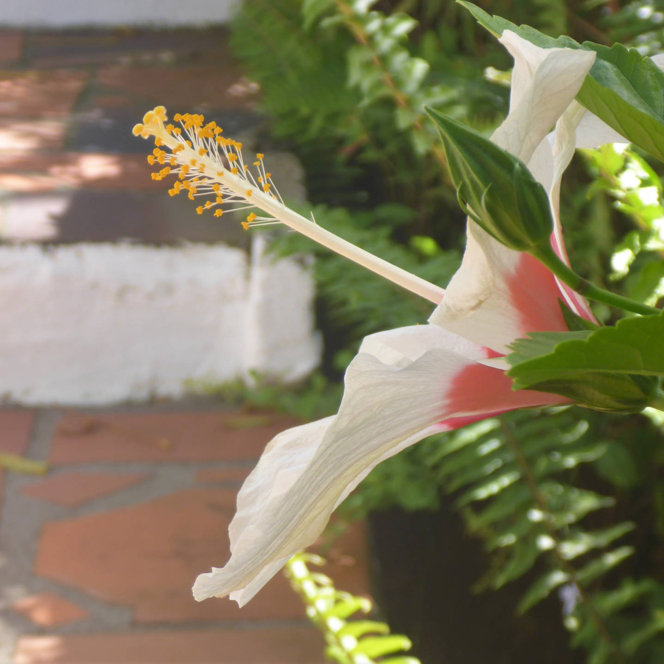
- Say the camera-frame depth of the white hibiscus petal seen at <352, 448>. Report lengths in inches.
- It's 8.5 in away.
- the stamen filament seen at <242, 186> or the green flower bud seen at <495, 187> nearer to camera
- The green flower bud is nearer the lens.
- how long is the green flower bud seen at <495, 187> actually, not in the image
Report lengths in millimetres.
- It measures roughly 27 mm.
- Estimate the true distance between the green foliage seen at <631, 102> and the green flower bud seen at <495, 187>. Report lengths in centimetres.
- I'd say 3.4 cm.
